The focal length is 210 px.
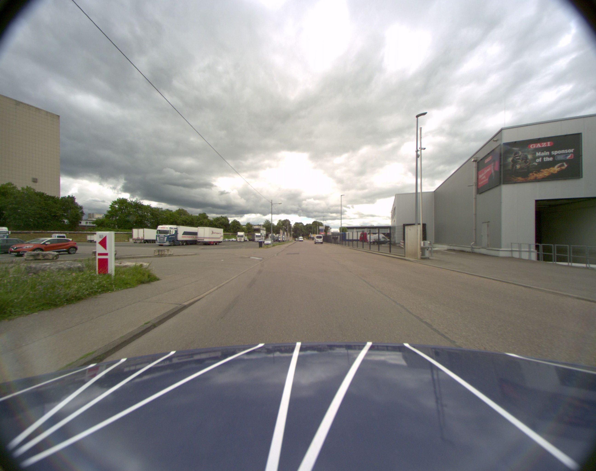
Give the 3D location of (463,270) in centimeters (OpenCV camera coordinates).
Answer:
(737, 146, 939)

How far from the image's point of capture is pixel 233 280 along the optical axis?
8.50 metres

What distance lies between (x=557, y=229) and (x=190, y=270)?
28.4 metres

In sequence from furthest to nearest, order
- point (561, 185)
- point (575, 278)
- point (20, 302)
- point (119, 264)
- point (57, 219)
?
point (57, 219) > point (561, 185) > point (575, 278) > point (119, 264) > point (20, 302)

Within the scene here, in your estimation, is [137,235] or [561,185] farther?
[137,235]

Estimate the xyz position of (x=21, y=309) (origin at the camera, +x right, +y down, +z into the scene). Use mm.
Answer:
(-4954, 1277, 3738)

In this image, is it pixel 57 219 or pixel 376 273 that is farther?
pixel 57 219

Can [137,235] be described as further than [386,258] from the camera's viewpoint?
Yes

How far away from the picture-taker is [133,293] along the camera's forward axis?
228 inches

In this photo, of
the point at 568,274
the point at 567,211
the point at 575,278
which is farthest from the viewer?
the point at 567,211

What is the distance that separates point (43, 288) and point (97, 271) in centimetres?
188

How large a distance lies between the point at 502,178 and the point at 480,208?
411cm

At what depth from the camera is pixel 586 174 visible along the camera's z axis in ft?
45.3

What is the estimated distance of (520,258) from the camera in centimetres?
1489

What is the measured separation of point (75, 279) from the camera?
5.58 meters

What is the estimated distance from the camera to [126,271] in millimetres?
6770

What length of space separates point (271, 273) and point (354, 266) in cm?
461

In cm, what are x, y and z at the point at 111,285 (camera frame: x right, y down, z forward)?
(-506, 127, 564)

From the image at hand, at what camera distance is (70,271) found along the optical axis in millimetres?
5878

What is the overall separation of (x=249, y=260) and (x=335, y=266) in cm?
702

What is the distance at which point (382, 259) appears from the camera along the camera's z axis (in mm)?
14861

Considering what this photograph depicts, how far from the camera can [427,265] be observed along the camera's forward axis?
432 inches

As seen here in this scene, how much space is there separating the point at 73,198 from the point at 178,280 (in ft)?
304
